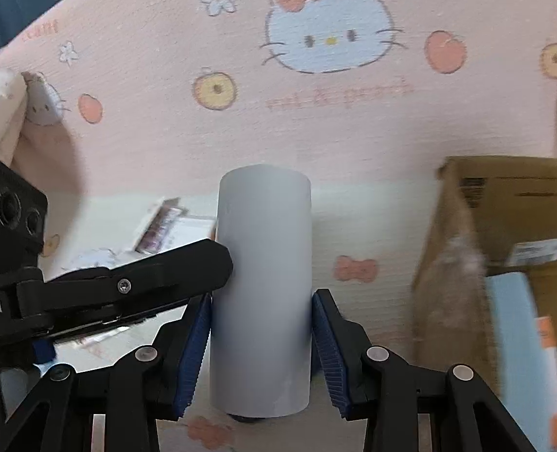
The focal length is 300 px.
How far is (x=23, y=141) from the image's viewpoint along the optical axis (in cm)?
47.3

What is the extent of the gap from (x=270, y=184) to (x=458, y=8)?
40.4 centimetres

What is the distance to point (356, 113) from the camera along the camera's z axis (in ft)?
1.26

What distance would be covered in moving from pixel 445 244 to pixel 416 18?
0.32 metres

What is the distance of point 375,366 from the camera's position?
0.07 meters

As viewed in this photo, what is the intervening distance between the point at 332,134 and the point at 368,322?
0.842 ft

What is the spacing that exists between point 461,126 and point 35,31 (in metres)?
0.75

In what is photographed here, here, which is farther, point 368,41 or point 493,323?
point 368,41

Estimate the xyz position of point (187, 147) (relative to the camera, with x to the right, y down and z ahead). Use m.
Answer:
(-0.142, -0.123, 0.441)

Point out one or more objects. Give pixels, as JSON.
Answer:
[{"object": "cardboard box", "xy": [549, 279]}]

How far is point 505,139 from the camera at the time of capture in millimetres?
344

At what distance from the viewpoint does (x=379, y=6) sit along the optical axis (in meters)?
0.29

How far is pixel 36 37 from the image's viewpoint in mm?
327

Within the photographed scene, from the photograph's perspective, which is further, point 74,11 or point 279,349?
point 74,11

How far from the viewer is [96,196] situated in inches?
20.68

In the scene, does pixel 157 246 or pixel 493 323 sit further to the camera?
pixel 157 246

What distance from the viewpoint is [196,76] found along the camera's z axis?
38.2cm

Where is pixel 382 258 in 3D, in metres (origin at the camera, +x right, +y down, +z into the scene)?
(0.126, 0.040, 0.347)
